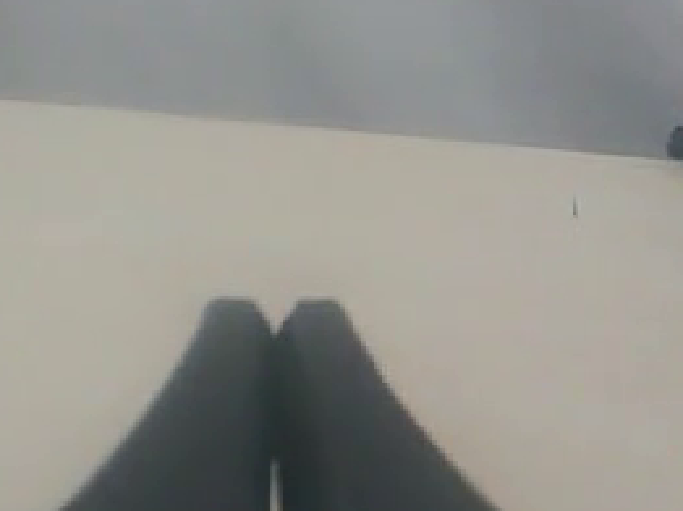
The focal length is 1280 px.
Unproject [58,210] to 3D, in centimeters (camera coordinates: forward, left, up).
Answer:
(61.3, 13.5, 2.1)

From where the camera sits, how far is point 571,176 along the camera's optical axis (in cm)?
72.4

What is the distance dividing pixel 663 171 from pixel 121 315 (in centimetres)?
35.1

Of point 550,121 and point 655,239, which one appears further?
point 550,121

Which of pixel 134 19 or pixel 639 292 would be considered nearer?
pixel 639 292

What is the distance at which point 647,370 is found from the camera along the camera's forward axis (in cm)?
55.8

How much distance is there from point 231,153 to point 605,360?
23.8 cm

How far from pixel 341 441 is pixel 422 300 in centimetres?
49.4

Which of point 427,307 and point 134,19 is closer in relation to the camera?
point 427,307

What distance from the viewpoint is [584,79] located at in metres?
0.95

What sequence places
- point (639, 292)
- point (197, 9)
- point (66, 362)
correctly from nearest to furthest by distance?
point (66, 362) → point (639, 292) → point (197, 9)

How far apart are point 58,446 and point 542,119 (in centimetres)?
58.6

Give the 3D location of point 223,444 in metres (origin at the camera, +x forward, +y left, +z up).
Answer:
(0.090, 0.008, -0.013)

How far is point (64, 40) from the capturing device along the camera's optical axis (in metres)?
0.98

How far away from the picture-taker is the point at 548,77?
37.43 inches

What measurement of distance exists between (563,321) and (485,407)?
8.4cm

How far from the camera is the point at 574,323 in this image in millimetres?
585

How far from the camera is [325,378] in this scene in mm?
101

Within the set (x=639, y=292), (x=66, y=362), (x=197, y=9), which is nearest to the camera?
(x=66, y=362)

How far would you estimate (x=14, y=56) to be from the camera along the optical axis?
99.2 cm

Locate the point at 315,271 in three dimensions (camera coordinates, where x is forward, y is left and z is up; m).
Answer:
(0.595, 0.012, -0.007)

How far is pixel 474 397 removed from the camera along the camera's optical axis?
52.5 centimetres

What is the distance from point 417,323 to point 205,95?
0.46 metres
